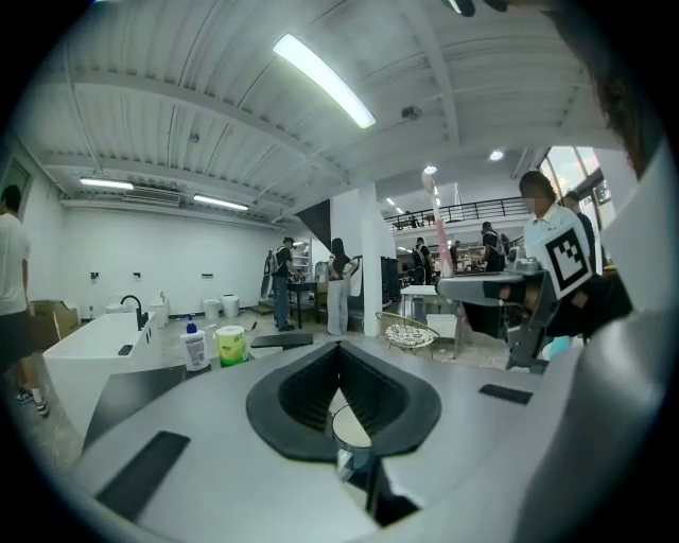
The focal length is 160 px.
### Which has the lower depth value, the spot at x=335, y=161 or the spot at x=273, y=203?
Closer: the spot at x=335, y=161

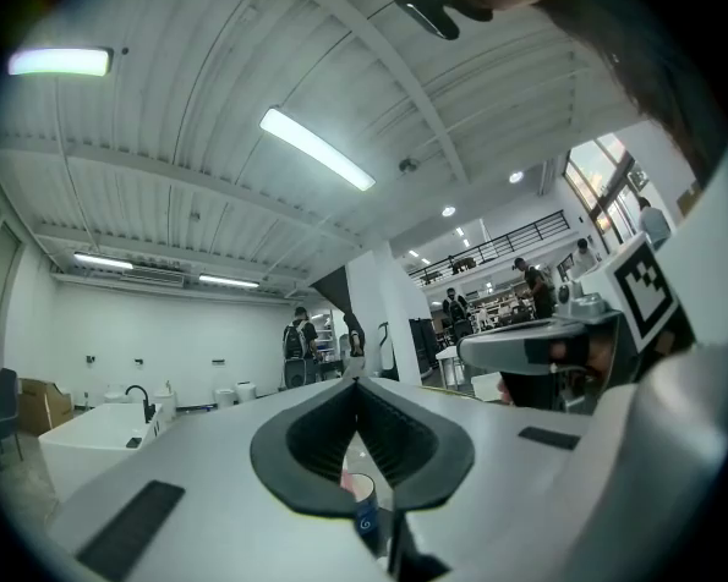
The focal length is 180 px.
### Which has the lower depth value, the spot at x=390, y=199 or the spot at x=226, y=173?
Closer: the spot at x=226, y=173

